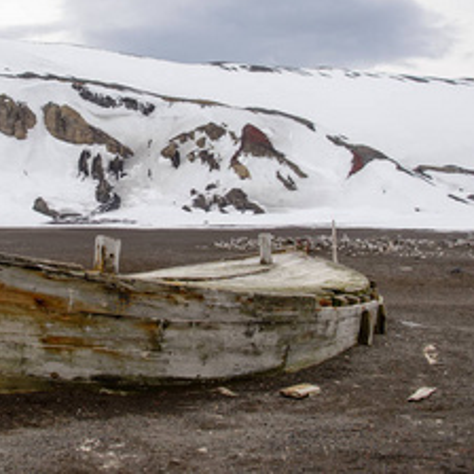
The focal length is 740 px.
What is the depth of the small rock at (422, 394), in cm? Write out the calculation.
Opposite edges: (407, 400), (436, 388)
Actual span ≈ 32.8 cm
Span in pixels = √((436 − 407)² + (400 − 388)²) = 31 px
Distance from the camera = focal length × actual span / span in pixels = 740 × 32.8 / 31 = 783.0 cm
